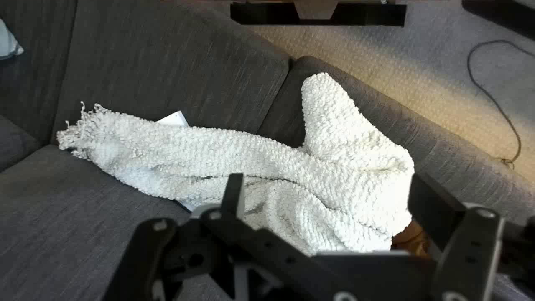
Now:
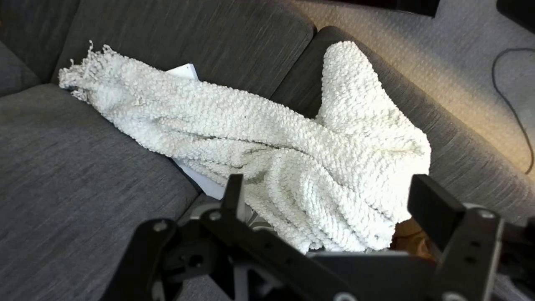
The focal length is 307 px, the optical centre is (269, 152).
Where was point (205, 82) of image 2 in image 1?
[194, 127]
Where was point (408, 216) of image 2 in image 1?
[401, 229]
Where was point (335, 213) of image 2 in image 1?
[332, 237]
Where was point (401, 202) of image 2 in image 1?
[393, 216]
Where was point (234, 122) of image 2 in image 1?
[227, 160]
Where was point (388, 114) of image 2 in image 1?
[369, 136]
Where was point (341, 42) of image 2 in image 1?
[315, 75]
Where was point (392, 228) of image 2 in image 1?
[388, 241]
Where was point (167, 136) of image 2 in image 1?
[167, 180]
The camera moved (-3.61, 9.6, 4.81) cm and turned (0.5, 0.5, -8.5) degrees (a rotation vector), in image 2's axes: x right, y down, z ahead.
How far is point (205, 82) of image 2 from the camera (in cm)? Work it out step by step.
Match in image 1: (194, 127)
Lens distortion: small
Without the rotation = (194, 127) rotated by (-0.5, -0.5, 8.5) degrees = (196, 119)
Parallax in y = 119 - 82 = 37 px
Pixels from centre = 119 - 152 = -33 px
Depth = (focal length · move down - pixels from centre · move ahead) / parallax = (307 · 9.6 - (-33) · 4.81) / 37 = (2947.2 - (-158.73)) / 37 = 3105.93 / 37 = 83.9 cm
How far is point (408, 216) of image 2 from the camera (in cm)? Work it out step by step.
Match in image 1: (401, 229)
Lens distortion: small
Without the rotation = (401, 229) rotated by (-0.5, -0.5, 8.5) degrees = (385, 250)
Parallax in y = 250 - 216 = 34 px
Pixels from centre = 250 - 152 = 98 px
Depth = (focal length · move down - pixels from centre · move ahead) / parallax = (307 · 9.6 - 98 · 4.81) / 34 = (2947.2 - 471.38) / 34 = 2475.82 / 34 = 72.8 cm
